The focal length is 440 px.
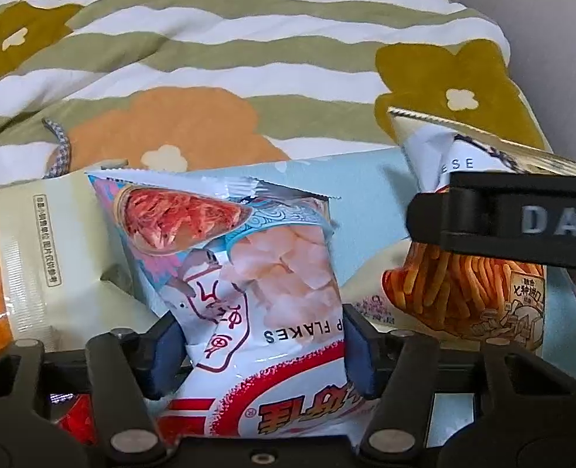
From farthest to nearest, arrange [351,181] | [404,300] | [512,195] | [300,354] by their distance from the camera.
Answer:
[351,181], [404,300], [300,354], [512,195]

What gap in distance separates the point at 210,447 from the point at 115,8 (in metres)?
0.686

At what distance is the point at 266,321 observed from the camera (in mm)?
128

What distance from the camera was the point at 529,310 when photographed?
0.588ft

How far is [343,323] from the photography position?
0.436 feet

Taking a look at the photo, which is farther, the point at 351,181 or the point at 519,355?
the point at 351,181

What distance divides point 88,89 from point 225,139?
7.94 inches

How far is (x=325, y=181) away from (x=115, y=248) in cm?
13.1

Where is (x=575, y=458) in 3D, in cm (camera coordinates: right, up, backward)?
(4.6, -3.6, -5.1)

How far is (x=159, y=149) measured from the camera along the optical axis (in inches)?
18.37

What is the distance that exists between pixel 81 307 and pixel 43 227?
37 mm

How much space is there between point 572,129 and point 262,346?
32.79 inches

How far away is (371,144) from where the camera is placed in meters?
0.518

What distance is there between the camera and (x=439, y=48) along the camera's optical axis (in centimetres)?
61.8

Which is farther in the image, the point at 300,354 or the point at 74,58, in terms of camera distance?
the point at 74,58

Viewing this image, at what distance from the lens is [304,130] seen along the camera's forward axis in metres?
0.515

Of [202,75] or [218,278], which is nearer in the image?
[218,278]

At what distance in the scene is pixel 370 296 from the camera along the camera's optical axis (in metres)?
0.179

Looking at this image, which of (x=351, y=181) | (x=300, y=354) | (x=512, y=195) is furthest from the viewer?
(x=351, y=181)

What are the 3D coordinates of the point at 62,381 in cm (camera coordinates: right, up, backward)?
(-5.2, -3.5, -8.9)

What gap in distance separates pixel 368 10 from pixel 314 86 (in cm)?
23.7

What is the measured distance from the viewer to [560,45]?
66.9cm

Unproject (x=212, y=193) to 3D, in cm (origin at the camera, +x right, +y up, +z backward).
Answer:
(-2.5, 1.3, -14.3)
